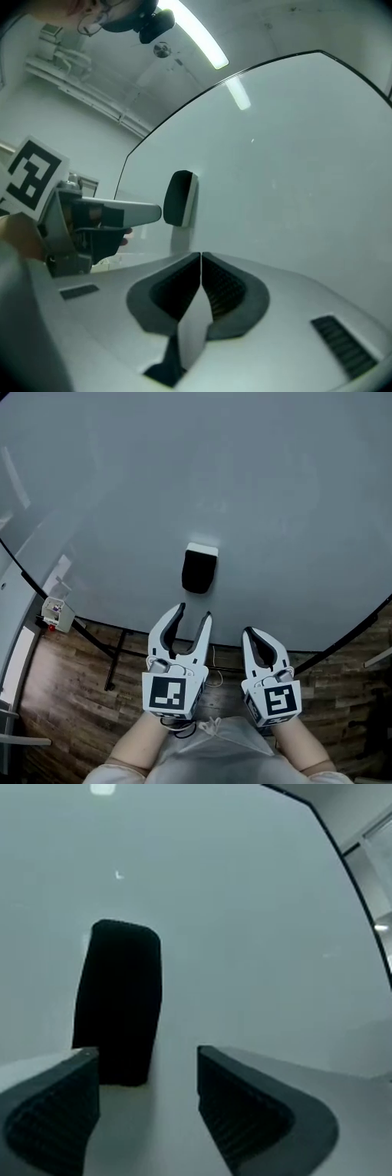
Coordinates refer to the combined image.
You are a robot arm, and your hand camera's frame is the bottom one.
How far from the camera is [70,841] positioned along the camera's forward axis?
0.18 meters

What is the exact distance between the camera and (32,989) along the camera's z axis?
14.9 cm

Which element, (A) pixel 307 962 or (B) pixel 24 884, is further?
(A) pixel 307 962

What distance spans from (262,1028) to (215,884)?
0.524 ft

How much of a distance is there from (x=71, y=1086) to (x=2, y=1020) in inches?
4.39

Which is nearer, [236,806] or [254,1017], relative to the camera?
[254,1017]

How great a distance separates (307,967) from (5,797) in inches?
15.92

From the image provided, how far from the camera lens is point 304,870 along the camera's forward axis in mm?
352

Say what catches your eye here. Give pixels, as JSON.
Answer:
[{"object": "eraser", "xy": [120, 1000]}]

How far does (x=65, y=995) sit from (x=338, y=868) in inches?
20.73

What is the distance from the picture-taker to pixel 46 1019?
150 millimetres

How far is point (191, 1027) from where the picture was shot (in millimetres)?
203

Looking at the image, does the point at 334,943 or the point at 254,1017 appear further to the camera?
the point at 334,943

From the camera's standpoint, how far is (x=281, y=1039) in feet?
0.81

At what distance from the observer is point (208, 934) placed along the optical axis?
0.23 meters

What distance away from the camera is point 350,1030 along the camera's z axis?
1.011 feet

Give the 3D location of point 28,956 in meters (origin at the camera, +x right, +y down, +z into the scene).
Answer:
(-0.124, -0.014, 0.151)

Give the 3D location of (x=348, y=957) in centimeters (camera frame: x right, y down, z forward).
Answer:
(23.6, -2.6, 34.7)
